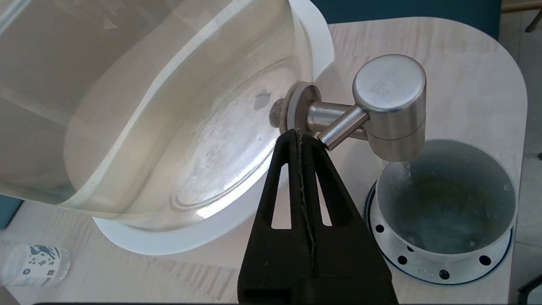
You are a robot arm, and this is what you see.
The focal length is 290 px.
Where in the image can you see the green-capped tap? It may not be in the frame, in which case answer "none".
none
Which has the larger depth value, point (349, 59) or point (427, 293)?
point (349, 59)
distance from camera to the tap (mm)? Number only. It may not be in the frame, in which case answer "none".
108
